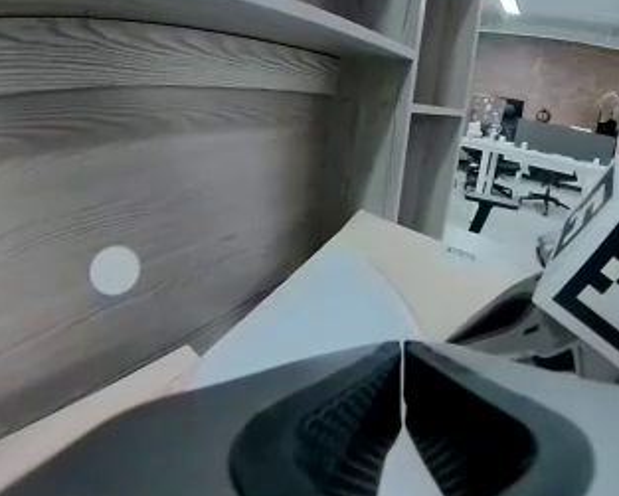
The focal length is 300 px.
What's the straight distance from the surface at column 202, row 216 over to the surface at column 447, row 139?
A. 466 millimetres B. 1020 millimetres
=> A.
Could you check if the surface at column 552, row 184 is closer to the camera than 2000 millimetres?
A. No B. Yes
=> A.
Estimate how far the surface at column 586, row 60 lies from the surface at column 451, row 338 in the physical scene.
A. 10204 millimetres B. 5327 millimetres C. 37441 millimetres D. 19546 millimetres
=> B.
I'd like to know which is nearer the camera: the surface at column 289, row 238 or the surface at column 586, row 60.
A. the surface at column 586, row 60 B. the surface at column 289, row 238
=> B.
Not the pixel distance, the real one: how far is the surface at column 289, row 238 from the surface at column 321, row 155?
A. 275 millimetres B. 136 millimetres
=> B.
